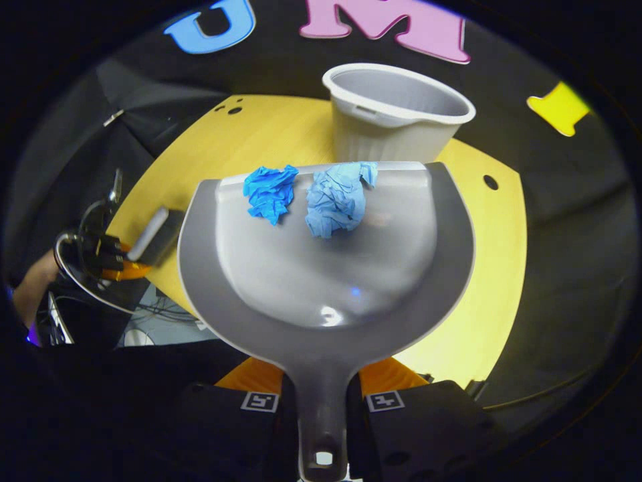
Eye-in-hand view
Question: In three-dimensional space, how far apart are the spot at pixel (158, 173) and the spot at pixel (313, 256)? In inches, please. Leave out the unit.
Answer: 22.8

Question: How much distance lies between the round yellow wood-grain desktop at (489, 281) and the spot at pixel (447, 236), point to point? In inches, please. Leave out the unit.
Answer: 11.4

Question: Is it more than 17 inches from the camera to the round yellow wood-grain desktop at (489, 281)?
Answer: no

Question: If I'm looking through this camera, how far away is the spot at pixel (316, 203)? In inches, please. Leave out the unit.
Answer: 5.9

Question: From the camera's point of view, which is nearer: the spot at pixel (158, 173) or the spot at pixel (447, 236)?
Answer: spot at pixel (447, 236)

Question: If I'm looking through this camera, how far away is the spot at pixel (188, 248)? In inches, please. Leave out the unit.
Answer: 5.1

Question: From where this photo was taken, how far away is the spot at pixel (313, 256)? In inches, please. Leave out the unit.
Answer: 5.8

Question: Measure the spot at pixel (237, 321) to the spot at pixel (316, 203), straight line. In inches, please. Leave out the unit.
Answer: 4.1

